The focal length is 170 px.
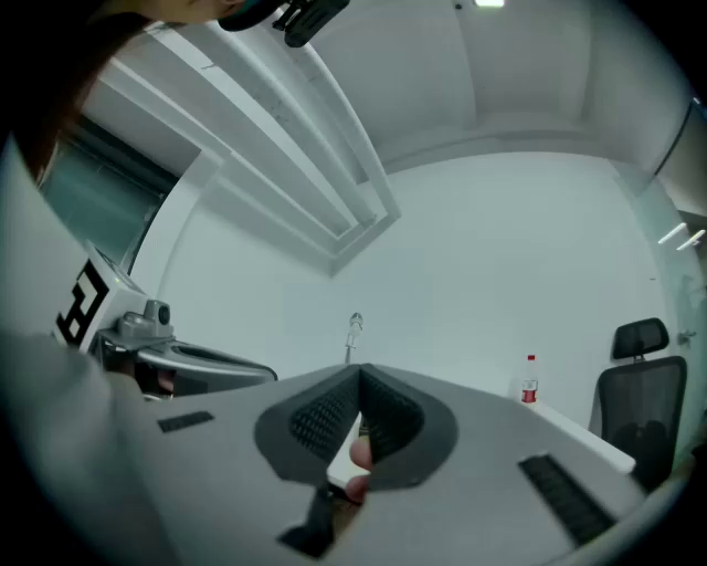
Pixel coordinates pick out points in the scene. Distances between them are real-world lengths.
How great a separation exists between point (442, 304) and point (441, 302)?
0.013 meters

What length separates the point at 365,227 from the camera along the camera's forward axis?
1240mm

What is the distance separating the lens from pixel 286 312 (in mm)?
880

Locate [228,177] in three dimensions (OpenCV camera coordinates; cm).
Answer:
(-62.5, -50.9, 61.4)

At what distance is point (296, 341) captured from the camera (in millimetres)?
904

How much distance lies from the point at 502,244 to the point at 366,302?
865mm

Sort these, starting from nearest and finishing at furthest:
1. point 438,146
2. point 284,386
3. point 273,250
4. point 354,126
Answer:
point 284,386, point 354,126, point 273,250, point 438,146

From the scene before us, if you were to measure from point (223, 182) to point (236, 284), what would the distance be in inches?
19.59

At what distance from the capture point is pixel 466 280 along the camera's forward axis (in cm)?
78.8

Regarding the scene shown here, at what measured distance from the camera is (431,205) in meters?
1.025

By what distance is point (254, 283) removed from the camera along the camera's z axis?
74.1 cm

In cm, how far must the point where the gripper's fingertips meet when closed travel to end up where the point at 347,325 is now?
97.5

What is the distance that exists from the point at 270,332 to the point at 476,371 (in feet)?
3.381

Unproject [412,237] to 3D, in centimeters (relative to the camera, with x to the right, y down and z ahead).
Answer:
(35.9, -28.8, 102.1)

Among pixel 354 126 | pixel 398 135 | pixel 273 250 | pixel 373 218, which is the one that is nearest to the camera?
pixel 354 126

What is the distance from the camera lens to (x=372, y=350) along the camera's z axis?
91.9 cm

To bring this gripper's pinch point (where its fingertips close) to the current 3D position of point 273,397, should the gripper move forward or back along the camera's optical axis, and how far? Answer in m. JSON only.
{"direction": "back", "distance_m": 0.051}

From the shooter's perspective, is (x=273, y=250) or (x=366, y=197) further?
(x=366, y=197)

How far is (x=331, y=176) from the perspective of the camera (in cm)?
84.6

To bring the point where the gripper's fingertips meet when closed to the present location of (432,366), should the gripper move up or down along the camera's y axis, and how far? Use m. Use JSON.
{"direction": "down", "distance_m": 0.369}

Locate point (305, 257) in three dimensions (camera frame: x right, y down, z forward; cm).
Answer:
(-33.1, -16.2, 104.7)

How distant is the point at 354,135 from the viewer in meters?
0.616

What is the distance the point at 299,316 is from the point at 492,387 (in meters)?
1.077

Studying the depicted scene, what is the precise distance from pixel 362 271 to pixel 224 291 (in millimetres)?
808

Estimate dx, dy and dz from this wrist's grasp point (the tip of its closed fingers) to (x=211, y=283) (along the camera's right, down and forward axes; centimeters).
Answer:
(-59.5, -4.7, 45.9)

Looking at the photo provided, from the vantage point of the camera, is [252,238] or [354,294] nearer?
[252,238]

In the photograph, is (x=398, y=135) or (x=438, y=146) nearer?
(x=438, y=146)
